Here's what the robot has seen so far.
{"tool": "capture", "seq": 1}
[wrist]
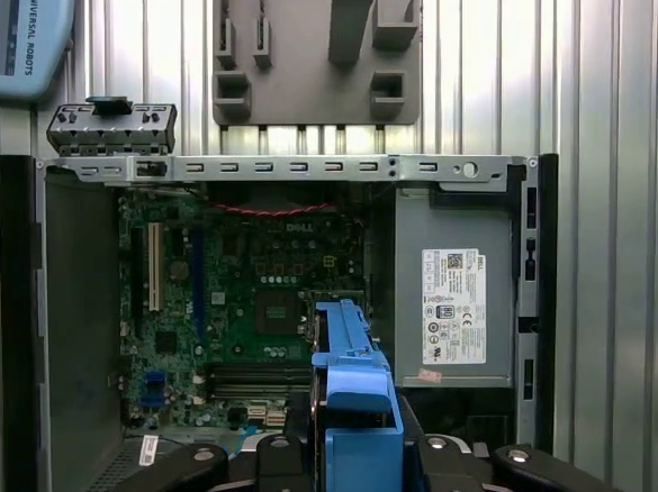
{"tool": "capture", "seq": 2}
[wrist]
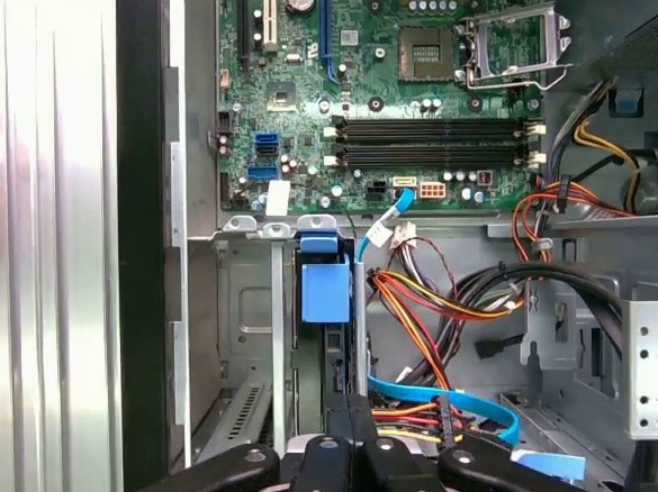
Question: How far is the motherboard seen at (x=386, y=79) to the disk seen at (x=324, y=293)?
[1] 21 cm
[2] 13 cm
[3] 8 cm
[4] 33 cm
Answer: [1]

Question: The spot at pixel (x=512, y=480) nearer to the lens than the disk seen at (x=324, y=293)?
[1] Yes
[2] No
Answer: [1]

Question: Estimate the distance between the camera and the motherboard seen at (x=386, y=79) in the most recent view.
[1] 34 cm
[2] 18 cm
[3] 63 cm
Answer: [1]

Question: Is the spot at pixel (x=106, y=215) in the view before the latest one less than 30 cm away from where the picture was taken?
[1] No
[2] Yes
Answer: [1]

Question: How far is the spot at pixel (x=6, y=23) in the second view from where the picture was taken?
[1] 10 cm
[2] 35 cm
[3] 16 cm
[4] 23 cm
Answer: [2]

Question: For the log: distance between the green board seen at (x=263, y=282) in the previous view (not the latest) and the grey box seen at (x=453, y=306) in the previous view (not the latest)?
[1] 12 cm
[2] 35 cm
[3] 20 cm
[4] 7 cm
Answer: [3]

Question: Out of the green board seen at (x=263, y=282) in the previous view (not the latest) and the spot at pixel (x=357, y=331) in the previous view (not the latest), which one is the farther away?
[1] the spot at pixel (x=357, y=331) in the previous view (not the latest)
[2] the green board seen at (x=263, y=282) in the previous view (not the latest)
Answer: [2]

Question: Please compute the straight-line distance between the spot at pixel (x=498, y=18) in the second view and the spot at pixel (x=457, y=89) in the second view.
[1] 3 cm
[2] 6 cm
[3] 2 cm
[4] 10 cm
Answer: [2]

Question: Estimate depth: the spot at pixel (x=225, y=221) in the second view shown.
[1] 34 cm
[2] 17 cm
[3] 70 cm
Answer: [1]

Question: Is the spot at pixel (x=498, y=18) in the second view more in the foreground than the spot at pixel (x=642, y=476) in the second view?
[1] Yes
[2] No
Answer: [2]

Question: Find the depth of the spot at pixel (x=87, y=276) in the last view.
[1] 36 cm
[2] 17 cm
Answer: [1]

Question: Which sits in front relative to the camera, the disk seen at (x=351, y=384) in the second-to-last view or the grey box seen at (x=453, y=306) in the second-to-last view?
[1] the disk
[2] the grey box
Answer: [1]

